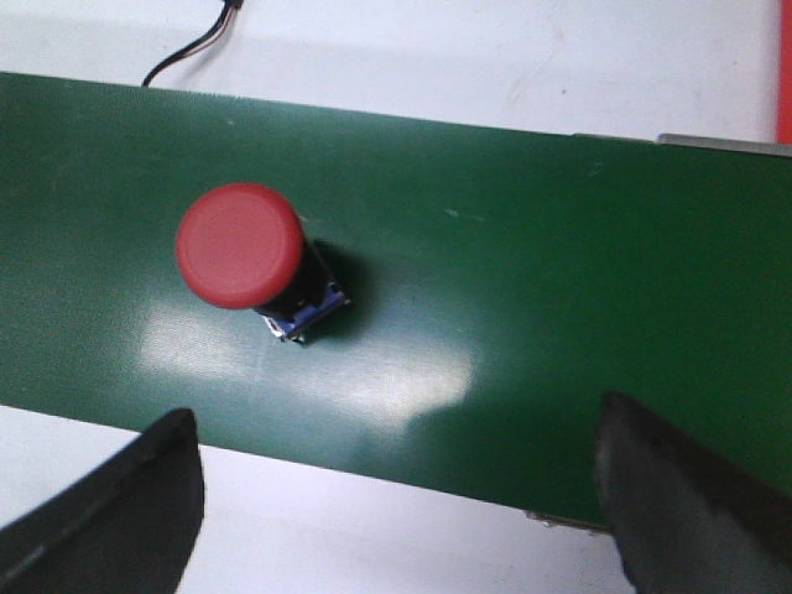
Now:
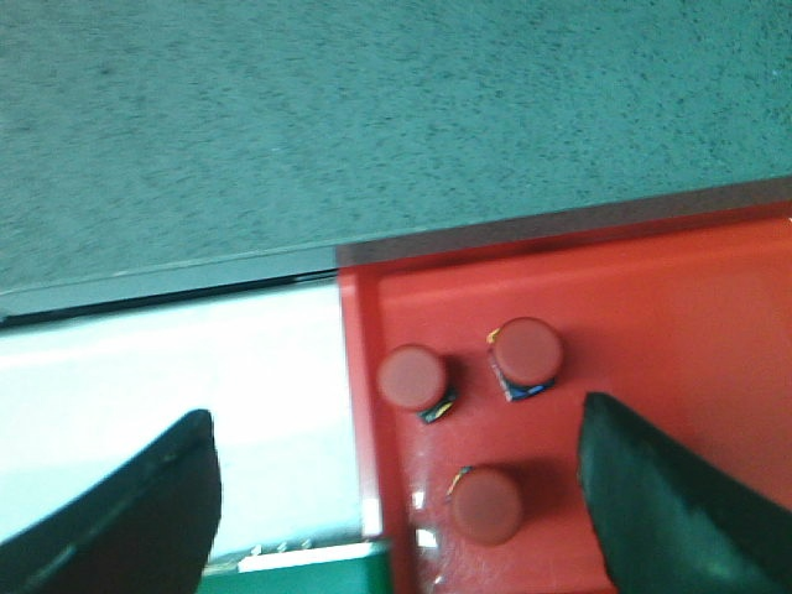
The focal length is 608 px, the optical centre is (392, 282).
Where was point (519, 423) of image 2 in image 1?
out of view
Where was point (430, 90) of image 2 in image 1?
out of view
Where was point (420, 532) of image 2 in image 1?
out of view
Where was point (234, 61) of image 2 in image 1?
out of view
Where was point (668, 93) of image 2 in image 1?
out of view
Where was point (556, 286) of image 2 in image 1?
out of view
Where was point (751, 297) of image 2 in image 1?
out of view
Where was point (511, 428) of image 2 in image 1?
out of view
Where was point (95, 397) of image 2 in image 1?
out of view
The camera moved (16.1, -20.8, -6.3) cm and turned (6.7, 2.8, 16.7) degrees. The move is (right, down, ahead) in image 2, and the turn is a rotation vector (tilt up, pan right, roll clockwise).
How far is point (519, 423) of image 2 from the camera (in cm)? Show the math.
Same point in image 1: out of view, so can't triangulate
Depth ≈ 38.4 cm
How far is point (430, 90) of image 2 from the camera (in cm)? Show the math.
Same point in image 1: out of view, so can't triangulate
Depth ≈ 36.0 cm
